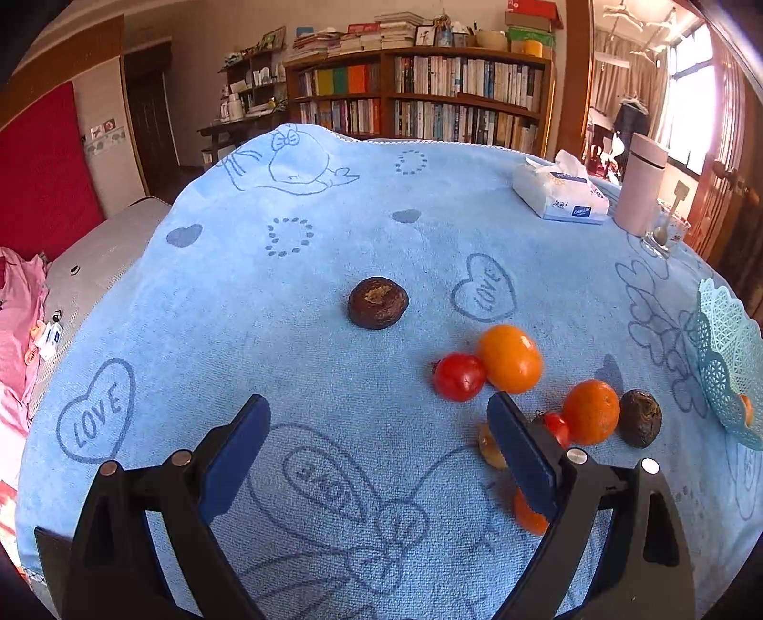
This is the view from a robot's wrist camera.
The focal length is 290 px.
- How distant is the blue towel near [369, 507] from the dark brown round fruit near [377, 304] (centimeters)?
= 12.5
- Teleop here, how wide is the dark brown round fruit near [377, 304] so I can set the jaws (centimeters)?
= 3.7
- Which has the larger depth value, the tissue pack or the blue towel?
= tissue pack
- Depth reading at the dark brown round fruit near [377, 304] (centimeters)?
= 19.5
